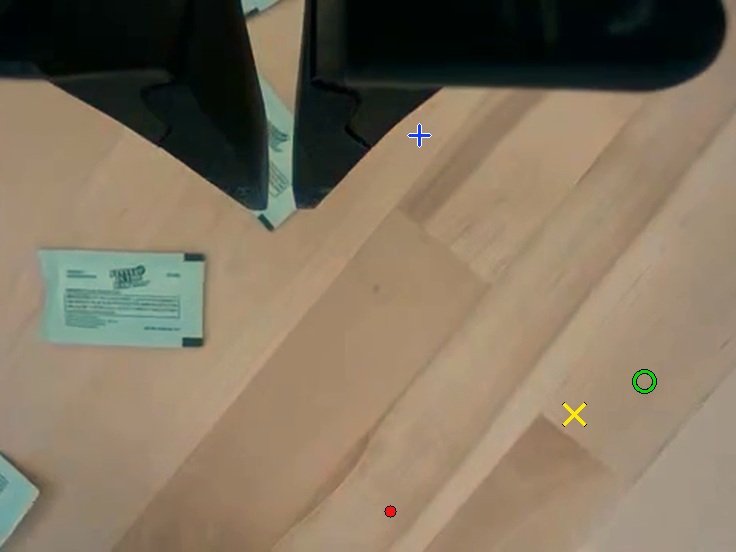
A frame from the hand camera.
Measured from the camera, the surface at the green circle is 7.6 inches away.
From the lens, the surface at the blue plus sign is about 7.2 inches away.
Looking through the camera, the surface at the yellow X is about 7.6 inches away.
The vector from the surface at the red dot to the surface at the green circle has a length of 4.3 inches.
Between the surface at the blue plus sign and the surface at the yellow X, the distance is 4.8 inches.
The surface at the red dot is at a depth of 7.6 inches.
